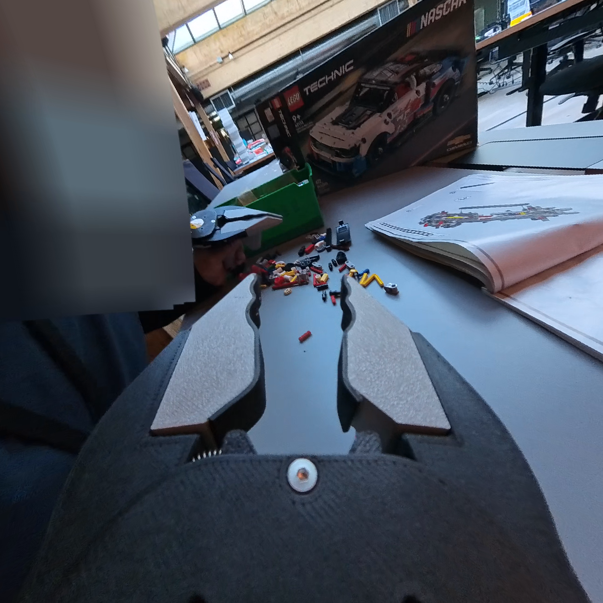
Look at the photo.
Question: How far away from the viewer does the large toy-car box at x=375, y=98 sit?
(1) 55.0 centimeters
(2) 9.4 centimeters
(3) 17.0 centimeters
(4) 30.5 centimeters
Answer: 1

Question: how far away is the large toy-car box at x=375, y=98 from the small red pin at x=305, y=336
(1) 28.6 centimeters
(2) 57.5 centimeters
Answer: 2

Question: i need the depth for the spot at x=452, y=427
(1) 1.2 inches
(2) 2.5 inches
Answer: 2

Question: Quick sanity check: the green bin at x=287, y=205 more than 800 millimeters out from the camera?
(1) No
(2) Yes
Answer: 1

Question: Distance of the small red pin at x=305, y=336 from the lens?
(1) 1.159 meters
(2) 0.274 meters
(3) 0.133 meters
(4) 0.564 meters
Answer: 2

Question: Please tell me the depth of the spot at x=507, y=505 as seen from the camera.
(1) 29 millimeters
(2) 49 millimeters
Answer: 2

